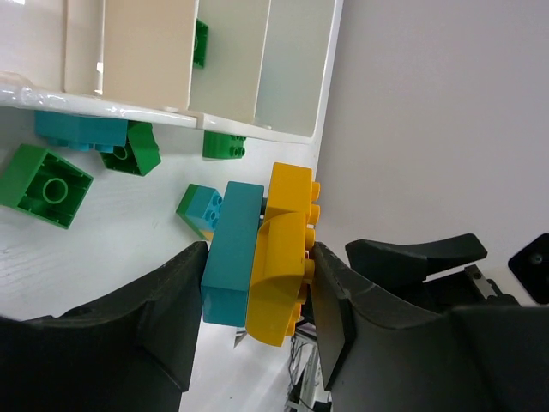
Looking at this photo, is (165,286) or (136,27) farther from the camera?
(136,27)

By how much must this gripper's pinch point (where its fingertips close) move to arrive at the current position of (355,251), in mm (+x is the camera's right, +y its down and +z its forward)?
(57, 10, 67)

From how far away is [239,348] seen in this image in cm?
52.3

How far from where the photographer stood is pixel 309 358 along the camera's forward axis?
123.4cm

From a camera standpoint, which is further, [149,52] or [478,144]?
[478,144]

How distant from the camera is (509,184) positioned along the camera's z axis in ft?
2.189

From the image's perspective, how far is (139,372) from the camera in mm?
70

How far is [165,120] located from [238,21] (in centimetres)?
15.7

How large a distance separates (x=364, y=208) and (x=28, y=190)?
0.702 meters

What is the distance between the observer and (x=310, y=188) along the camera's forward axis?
0.506ft

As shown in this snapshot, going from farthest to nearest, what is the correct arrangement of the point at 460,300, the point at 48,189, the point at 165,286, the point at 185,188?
the point at 185,188 → the point at 460,300 → the point at 48,189 → the point at 165,286

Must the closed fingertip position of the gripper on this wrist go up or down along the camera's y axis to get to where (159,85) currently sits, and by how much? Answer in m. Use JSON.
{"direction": "up", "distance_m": 0.083}

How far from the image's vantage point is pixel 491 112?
66.1 centimetres

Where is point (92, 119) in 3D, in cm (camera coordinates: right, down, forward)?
(-9.2, -4.5, 16.6)

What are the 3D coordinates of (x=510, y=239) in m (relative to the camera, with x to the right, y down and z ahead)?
(0.481, 0.058, 0.680)

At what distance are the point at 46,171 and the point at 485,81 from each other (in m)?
0.760

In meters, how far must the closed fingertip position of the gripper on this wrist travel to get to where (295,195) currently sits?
0.027

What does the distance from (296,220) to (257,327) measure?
49mm

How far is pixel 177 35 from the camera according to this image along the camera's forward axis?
6.71 inches

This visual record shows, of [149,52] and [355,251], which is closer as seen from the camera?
[149,52]

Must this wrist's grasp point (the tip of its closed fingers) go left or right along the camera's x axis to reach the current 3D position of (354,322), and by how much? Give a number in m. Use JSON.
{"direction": "right", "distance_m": 0.022}

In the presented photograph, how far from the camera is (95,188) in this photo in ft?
0.702

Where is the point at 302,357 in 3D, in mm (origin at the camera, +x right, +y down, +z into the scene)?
(85, 479, 1093)

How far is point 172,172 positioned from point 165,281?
0.204m

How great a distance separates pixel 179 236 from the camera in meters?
0.313

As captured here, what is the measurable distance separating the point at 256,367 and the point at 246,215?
0.554 m

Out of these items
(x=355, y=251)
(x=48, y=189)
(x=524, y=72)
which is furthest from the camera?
(x=524, y=72)
